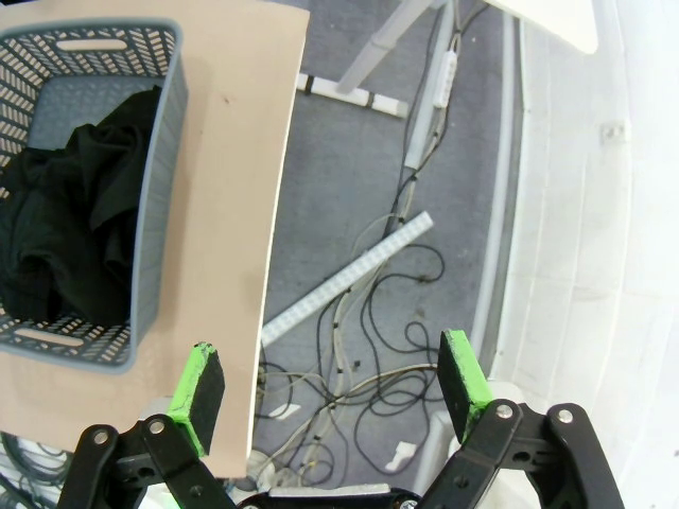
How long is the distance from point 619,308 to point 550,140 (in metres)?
0.694

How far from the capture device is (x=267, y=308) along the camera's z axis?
4.340 feet

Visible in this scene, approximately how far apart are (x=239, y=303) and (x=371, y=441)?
1243 millimetres

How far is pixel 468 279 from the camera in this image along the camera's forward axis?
148.6 cm

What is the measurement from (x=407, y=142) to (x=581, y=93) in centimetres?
69.3

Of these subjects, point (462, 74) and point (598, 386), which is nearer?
point (598, 386)

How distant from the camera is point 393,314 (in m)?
1.422

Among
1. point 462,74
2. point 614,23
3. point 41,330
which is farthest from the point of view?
point 462,74

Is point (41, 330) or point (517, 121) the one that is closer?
point (41, 330)

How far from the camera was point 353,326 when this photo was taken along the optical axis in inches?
54.64

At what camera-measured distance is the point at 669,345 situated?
72.6 cm

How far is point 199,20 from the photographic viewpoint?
0.376m

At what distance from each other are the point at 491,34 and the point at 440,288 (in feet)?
3.847

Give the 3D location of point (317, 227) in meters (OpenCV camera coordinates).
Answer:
(-0.078, -0.129, 1.342)

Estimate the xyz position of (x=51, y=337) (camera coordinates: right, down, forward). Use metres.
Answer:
(-0.278, 0.071, 0.296)

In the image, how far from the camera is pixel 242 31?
389mm

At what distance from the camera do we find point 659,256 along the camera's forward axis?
0.798m

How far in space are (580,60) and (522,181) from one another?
55.5 cm

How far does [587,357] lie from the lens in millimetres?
1012

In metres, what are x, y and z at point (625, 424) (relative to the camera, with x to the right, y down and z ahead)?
(0.804, 0.452, 0.812)

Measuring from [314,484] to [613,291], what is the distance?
1306 millimetres

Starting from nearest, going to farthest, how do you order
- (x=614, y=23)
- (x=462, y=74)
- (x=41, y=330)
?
(x=41, y=330) → (x=614, y=23) → (x=462, y=74)
